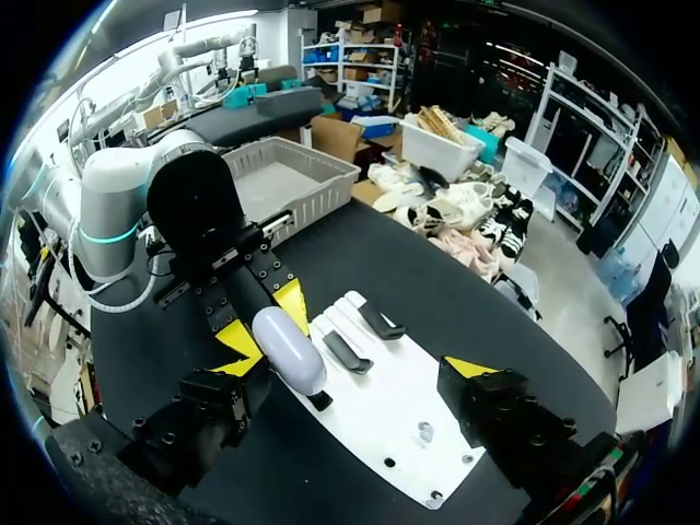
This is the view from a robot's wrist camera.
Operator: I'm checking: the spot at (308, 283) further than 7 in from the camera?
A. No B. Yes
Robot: B
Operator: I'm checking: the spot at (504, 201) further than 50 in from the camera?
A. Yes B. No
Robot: B
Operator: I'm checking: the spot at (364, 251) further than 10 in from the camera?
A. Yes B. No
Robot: A
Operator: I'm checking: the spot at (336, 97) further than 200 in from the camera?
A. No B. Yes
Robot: A
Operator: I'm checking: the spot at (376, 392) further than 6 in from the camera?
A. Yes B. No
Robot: A
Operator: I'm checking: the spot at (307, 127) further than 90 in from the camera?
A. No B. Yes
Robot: A
